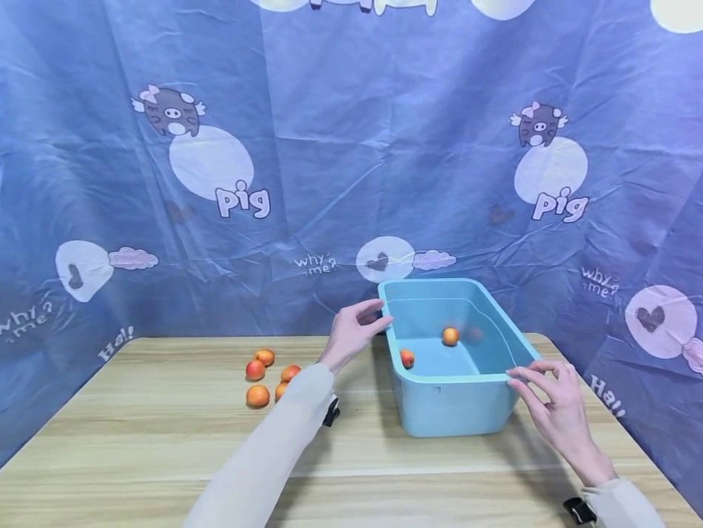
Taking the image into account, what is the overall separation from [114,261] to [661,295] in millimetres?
990

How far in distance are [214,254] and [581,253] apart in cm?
75.2

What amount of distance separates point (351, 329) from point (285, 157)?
342mm

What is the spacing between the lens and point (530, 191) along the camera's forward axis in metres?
0.643

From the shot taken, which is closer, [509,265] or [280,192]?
[280,192]

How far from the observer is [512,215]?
660 mm

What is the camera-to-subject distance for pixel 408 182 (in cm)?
63.1

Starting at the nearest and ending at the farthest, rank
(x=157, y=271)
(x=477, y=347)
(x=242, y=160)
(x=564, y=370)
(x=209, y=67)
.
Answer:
(x=564, y=370) < (x=209, y=67) < (x=242, y=160) < (x=157, y=271) < (x=477, y=347)

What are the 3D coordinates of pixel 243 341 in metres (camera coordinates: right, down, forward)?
(-0.249, 0.201, 0.802)

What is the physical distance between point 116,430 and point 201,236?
395 millimetres

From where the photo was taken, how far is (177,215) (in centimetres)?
64.8

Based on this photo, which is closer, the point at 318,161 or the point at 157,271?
the point at 318,161

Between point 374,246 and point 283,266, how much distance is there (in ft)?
0.640

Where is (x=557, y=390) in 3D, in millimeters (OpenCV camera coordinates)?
(265, 181, 423)

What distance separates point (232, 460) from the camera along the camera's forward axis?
38.8 cm

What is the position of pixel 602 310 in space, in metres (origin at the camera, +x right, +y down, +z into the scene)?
(0.497, 0.102, 0.645)

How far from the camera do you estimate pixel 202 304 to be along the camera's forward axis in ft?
2.538

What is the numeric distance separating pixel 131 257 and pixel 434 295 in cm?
62.5

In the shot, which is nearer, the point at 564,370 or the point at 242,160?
the point at 564,370

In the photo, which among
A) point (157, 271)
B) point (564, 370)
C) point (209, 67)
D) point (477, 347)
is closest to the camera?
point (564, 370)

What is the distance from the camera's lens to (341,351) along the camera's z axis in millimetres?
507

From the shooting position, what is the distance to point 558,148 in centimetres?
59.4

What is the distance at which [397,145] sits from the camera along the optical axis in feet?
1.912
